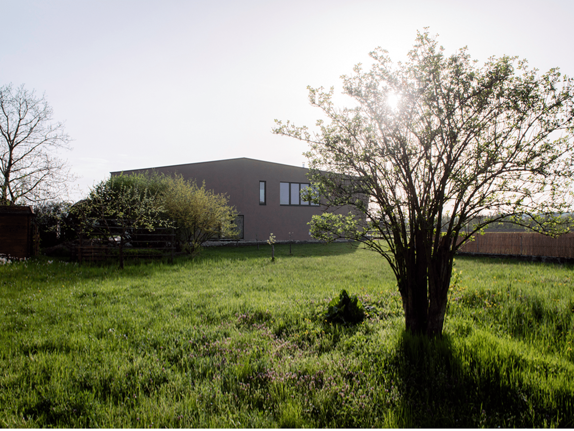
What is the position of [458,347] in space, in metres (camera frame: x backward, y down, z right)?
(-3.86, 1.74, 2.27)

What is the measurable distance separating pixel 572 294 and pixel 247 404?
7434 millimetres

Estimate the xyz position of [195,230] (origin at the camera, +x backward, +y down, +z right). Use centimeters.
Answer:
(-1811, 96, -565)

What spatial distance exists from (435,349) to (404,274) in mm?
1143

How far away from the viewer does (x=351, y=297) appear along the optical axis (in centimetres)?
560

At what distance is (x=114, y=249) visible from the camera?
46.7 ft

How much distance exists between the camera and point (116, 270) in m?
11.4

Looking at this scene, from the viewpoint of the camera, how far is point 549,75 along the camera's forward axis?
12.3 ft

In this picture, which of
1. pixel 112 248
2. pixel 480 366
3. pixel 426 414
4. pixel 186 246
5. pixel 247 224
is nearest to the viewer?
pixel 426 414

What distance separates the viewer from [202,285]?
8922 millimetres

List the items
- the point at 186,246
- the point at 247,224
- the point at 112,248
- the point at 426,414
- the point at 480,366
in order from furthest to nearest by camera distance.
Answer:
the point at 247,224 > the point at 186,246 > the point at 112,248 > the point at 480,366 > the point at 426,414

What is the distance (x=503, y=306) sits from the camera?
232 inches

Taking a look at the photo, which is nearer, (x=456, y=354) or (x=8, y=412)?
(x=8, y=412)

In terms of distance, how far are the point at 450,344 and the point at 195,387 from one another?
331cm

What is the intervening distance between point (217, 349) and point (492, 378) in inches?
136

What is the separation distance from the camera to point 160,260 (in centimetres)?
1417

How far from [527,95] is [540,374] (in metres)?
3.32

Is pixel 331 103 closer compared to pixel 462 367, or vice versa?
pixel 462 367

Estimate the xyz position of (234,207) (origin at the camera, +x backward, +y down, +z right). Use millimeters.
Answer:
(-20734, -576, -3694)

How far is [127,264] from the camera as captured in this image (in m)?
13.3

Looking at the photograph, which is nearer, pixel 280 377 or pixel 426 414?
pixel 426 414

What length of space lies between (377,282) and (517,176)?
19.2ft

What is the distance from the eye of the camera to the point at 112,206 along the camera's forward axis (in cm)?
1600
